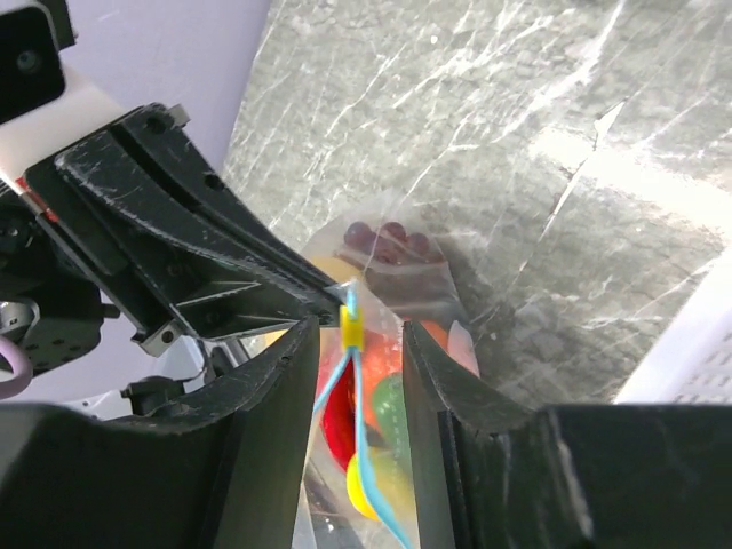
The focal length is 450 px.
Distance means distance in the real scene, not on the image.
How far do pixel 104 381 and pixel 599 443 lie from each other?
952 mm

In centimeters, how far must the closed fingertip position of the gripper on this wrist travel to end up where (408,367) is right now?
3.6

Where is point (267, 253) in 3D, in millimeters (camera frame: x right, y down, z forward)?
(-44, -8, 182)

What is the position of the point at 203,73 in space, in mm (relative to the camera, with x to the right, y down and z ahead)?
(-242, -279, 628)

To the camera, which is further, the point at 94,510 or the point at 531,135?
the point at 531,135

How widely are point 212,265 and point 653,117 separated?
260 millimetres

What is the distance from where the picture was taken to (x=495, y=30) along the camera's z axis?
34.3cm

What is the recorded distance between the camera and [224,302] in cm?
20.5

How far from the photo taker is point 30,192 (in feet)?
0.553

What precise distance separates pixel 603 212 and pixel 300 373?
24.1cm

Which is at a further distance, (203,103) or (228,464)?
(203,103)

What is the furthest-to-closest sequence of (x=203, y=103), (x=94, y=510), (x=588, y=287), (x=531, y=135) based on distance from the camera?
(x=203, y=103) → (x=531, y=135) → (x=588, y=287) → (x=94, y=510)

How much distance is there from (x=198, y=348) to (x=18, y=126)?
583mm

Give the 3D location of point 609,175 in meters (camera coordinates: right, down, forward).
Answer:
(0.147, -0.060, 0.279)

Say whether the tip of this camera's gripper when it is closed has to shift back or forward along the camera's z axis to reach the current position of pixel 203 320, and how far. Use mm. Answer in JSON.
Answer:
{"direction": "forward", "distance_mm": 56}

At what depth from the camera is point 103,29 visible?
21.26 inches

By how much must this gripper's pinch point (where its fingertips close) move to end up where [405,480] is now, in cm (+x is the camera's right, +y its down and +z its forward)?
(1.9, 7.7, 5.6)

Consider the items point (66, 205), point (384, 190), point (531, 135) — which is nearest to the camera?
point (66, 205)

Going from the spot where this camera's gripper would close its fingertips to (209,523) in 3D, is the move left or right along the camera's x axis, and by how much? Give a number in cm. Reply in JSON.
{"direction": "left", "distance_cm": 1.8}

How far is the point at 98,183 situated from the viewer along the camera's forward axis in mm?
167

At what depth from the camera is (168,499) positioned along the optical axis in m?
0.053

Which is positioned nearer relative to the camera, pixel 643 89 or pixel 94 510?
pixel 94 510

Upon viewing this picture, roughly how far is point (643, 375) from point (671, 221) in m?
0.130

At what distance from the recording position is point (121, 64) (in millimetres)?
569

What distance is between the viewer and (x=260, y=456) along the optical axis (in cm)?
7.9

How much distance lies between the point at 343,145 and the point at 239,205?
300mm

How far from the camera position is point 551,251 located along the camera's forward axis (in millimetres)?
304
